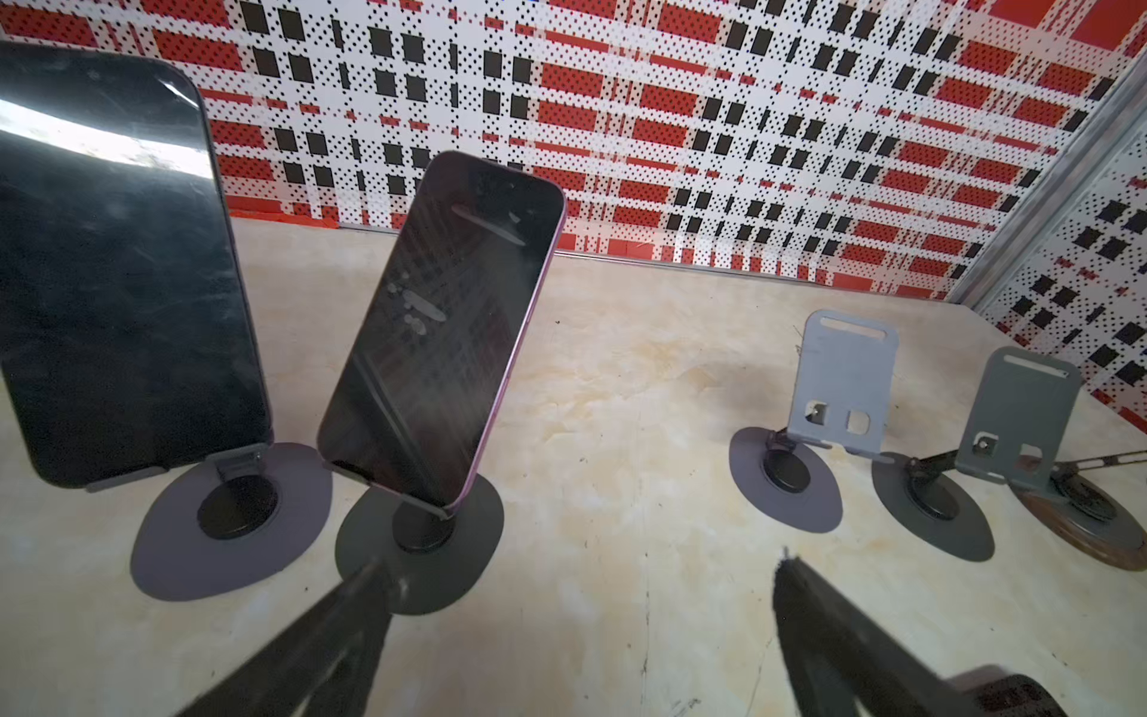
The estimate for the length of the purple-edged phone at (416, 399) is 145 mm.
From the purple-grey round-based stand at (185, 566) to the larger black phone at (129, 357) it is 102 mm.
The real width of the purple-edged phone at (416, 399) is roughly 71 mm.
